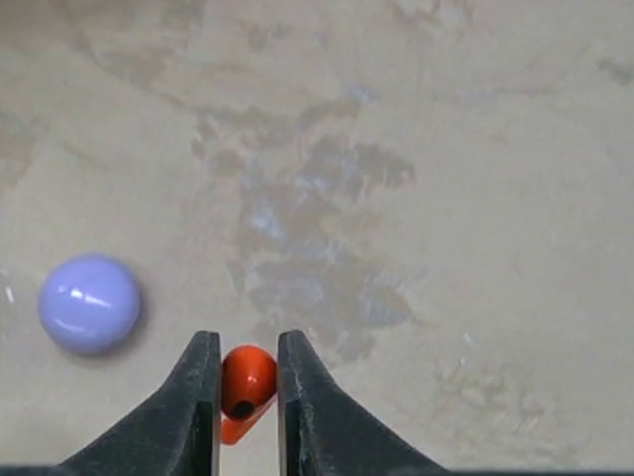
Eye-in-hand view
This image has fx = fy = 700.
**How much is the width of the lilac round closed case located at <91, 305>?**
5.0 cm

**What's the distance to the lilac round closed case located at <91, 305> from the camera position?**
33.5 cm

